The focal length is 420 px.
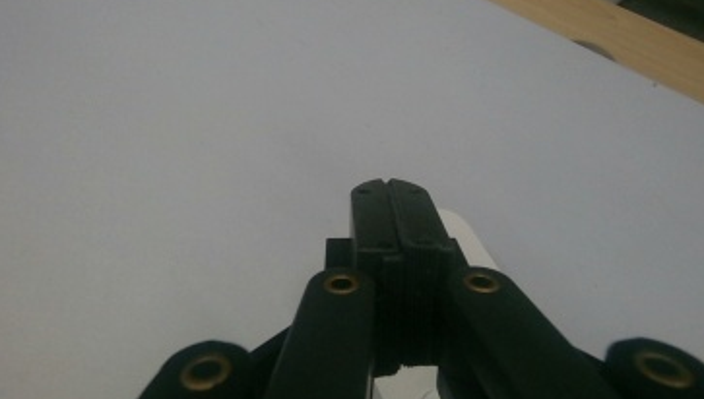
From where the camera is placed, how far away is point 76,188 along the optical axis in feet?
0.724

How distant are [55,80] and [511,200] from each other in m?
0.286

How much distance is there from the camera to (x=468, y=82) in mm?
275

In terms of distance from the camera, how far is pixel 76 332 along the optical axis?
18.5 cm

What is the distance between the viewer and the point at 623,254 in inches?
8.63

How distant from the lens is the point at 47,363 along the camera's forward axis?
0.178 m

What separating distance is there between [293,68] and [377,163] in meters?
0.091

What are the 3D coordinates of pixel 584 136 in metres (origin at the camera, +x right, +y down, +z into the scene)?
(0.141, -0.038, 0.257)

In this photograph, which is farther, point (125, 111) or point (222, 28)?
point (222, 28)

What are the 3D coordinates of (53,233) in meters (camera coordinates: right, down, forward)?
(-0.150, 0.017, 0.207)

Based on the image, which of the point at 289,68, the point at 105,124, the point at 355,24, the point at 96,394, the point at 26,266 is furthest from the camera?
the point at 355,24

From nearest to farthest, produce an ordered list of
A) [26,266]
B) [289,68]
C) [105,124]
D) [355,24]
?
[26,266] → [105,124] → [289,68] → [355,24]

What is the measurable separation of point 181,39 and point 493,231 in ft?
0.778

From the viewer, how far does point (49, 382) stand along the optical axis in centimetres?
17.5

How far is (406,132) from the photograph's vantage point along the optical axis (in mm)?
252

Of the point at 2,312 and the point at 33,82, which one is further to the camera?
the point at 33,82

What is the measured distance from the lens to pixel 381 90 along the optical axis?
268 mm

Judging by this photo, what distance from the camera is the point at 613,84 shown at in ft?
0.922

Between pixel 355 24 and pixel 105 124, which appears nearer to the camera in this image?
pixel 105 124

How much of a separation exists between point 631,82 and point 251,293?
0.277 metres

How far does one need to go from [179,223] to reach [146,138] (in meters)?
0.062

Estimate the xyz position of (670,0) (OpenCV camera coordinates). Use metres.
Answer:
(0.836, -0.523, 1.108)

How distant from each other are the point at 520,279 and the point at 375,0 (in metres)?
0.228
